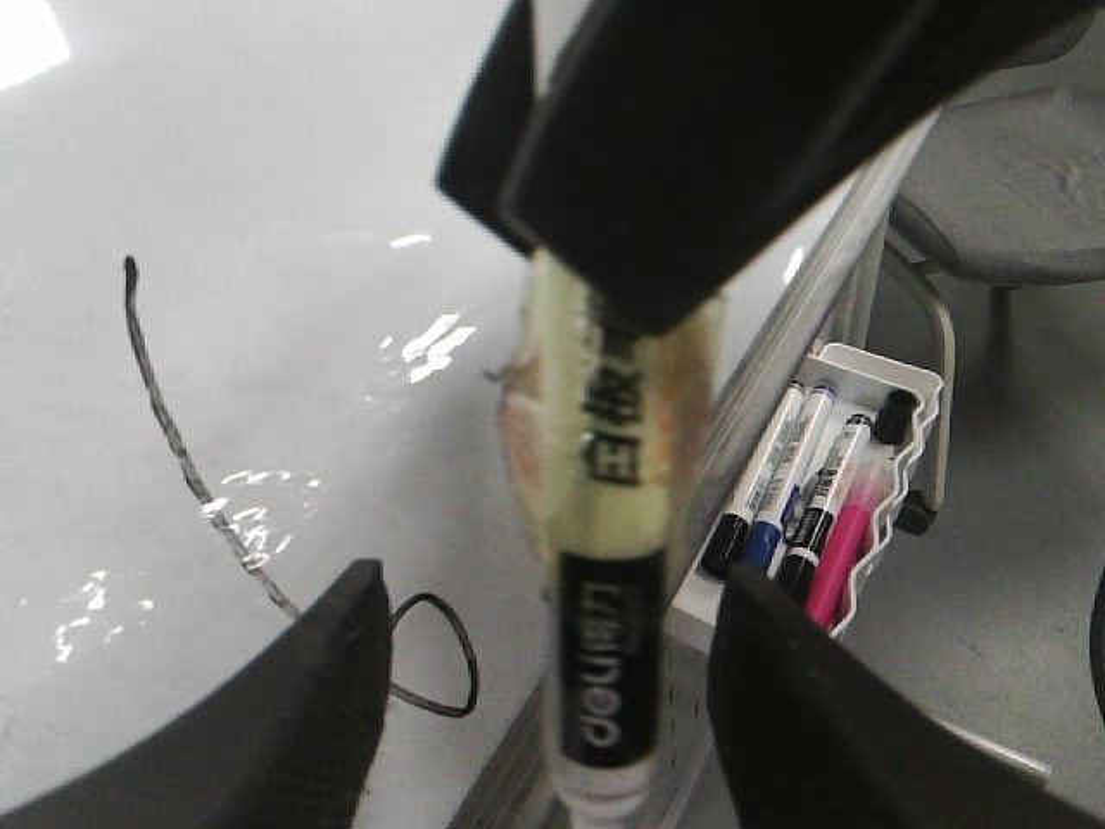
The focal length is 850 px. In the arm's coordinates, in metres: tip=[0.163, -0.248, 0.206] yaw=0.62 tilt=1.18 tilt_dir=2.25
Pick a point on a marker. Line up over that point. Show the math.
Marker: pixel (610, 570)
Where the gripper would land: (550, 622)
Error right in the image ≈ 0.008 m
Error up in the image ≈ -0.007 m (as if seen from straight overhead; perspective puts the point's pixel above the landing spot)
Image right, in the arm's axes = (cos(yaw), sin(yaw)) = (cos(0.62), sin(0.62)) = (0.814, 0.581)
Image up, in the arm's axes = (-sin(yaw), cos(yaw)) = (-0.581, 0.814)
Move = error right × image right + error up × image up = 0.008 × (0.814, 0.581) + (-0.007) × (-0.581, 0.814) = (0.011, -0.001) m
Target = tip + move = (0.163, -0.248) + (0.011, -0.001) = (0.174, -0.249) m
Length of the move = √(0.011² + (-0.001)²) = 0.011 m
Lined up before moving (within 0.02 m)? 0.011 < 0.02, so yes
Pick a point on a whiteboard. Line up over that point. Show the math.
Whiteboard: pixel (275, 225)
Where the gripper would land: (550, 622)
Error right in the image ≈ -0.066 m
Error up in the image ≈ 0.109 m
Image right, in the arm's axes = (cos(yaw), sin(yaw)) = (cos(0.62), sin(0.62)) = (0.814, 0.581)
Image up, in the arm's axes = (-sin(yaw), cos(yaw)) = (-0.581, 0.814)
Move = error right × image right + error up × image up = -0.066 × (0.814, 0.581) + 0.109 × (-0.581, 0.814) = (-0.117, 0.050) m
Target = tip + move = (0.163, -0.248) + (-0.117, 0.050) = (0.046, -0.198) m
Length of the move = √((-0.117)² + 0.050²) = 0.127 m
Lined up before moving (within 0.02 m)? 0.127 ≥ 0.02, so no
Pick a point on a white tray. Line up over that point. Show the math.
White tray: pixel (898, 391)
Where the gripper would land: (550, 622)
Error right in the image ≈ 0.177 m
Error up in the image ≈ 0.307 m
Image right, in the arm's axes = (cos(yaw), sin(yaw)) = (cos(0.62), sin(0.62)) = (0.814, 0.581)
Image up, in the arm's axes = (-sin(yaw), cos(yaw)) = (-0.581, 0.814)
Move = error right × image right + error up × image up = 0.177 × (0.814, 0.581) + 0.307 × (-0.581, 0.814) = (-0.034, 0.353) m
Target = tip + move = (0.163, -0.248) + (-0.034, 0.353) = (0.129, 0.105) m
Length of the move = √((-0.034)² + 0.353²) = 0.355 m
Lined up before moving (within 0.02 m)? 0.355 ≥ 0.02, so no
